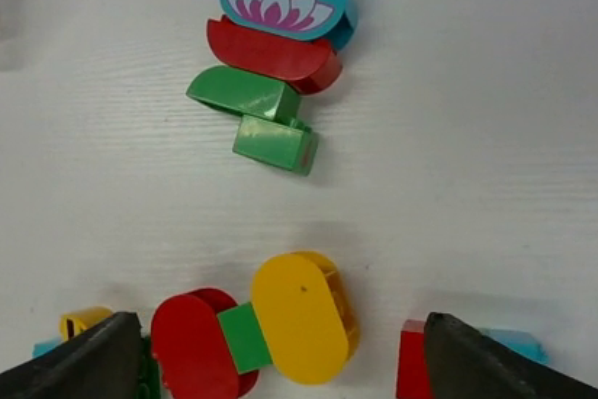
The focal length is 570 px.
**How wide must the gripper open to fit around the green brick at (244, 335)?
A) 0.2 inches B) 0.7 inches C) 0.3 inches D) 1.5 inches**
B

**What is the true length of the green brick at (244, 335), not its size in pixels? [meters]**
0.031 meters

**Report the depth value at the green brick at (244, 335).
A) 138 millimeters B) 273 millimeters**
B

